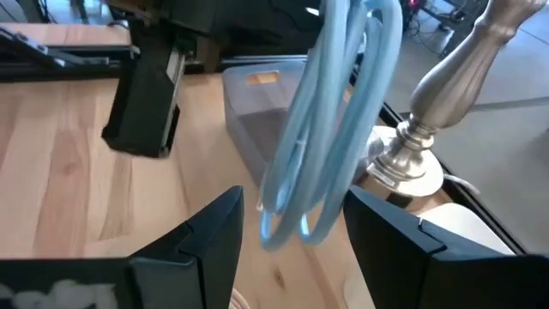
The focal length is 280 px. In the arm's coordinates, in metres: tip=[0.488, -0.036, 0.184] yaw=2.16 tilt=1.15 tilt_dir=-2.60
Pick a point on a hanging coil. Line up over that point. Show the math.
Hanging coil: pixel (330, 129)
Where the gripper would land: (299, 200)
Offset right in the image ≈ 0.007 m
Offset up in the image ≈ 0.010 m
Image right, in the arm's axes = (cos(yaw), sin(yaw)) = (cos(2.16), sin(2.16)) = (-0.556, 0.831)
Image up, in the arm's axes = (-sin(yaw), cos(yaw)) = (-0.831, -0.556)
Move = offset right × image right + offset up × image up = 0.007 × (-0.556, 0.831) + 0.010 × (-0.831, -0.556) = (-0.012, 0.000) m
Target = tip + move = (0.488, -0.036) + (-0.012, 0.000) = (0.476, -0.036) m
Distance to move = √((-0.012)² + 0.000²) = 0.012 m
Already lined up (within 0.02 m)? 0.012 < 0.02, so yes
